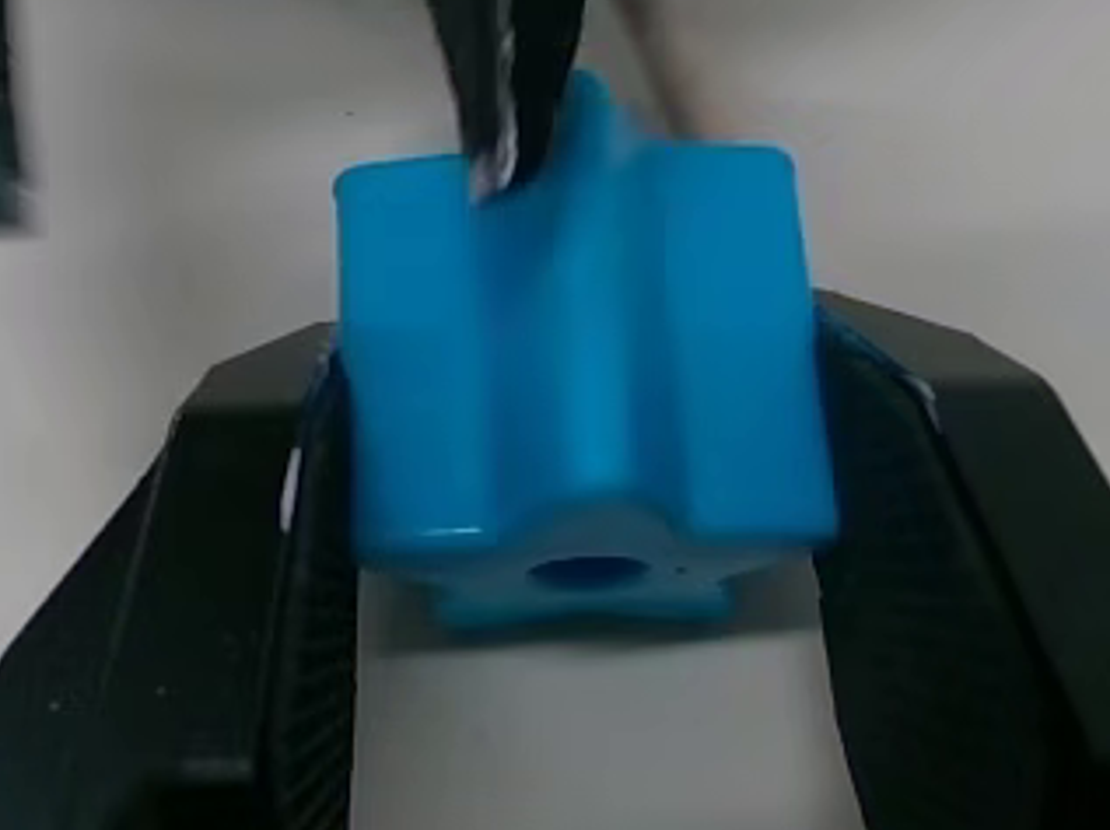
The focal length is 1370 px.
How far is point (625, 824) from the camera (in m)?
0.086
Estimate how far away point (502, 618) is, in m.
0.092
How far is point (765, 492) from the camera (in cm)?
8.0
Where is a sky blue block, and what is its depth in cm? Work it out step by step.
Position in the image: (583, 351)
Edges: (344, 367), (815, 326)
Size in pixels = sqrt((815 - 344)^2 + (367 - 326)^2) = 473 px
Real size: about 2.9 cm
Distance = focal length * real size / size in pixels = 1370 * 2.9 / 473 = 8.4 cm
